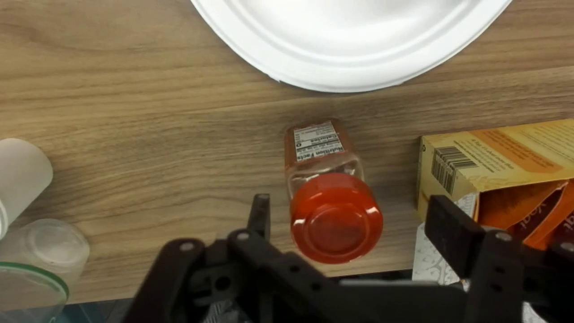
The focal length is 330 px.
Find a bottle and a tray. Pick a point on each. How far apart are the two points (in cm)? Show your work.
Bottle: pixel (336, 220), depth ≈ 14.7 cm
Tray: pixel (340, 76), depth ≈ 21.0 cm
Difference across the image ≈ 8.2 cm
Depth difference = 21.0 - 14.7 = 6.3 cm
Straight-line distance = sqrt(difference across the image^2 + depth difference^2) = sqrt(8.2^2 + 6.3^2) = 10.3 cm
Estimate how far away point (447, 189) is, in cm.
21.2
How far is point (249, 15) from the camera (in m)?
0.202
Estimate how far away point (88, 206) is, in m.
0.266
